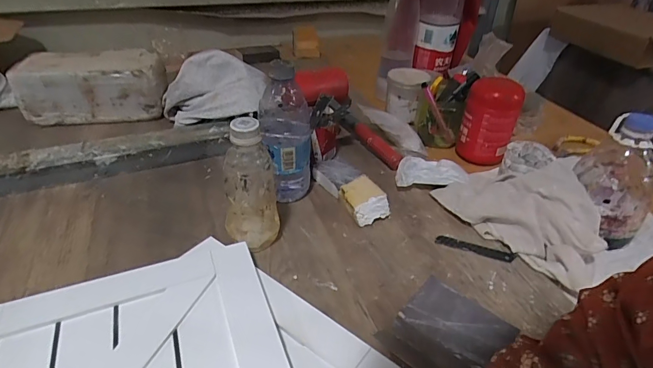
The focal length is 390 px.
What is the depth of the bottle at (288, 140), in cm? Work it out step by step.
Edge pixels: (281, 60), (288, 202)
True span ≈ 19.0 cm
Span in the image = √((288 - 281)² + (202 - 60)²) = 142 px
Distance from the camera = focal length · true span / span in the image = 390 · 19.0 / 142 = 52.2 cm
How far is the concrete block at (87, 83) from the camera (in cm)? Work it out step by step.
Edge pixels: (11, 89), (167, 84)
True span ≈ 29.5 cm
Span in the image = √((167 - 11)² + (89 - 84)²) = 156 px
Distance from the camera = focal length · true span / span in the image = 390 · 29.5 / 156 = 73.8 cm
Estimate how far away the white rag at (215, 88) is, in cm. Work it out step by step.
Edge pixels: (163, 97), (267, 79)
True span ≈ 18.8 cm
Span in the image = √((267 - 163)² + (97 - 79)²) = 106 px
Distance from the camera = focal length · true span / span in the image = 390 · 18.8 / 106 = 69.2 cm
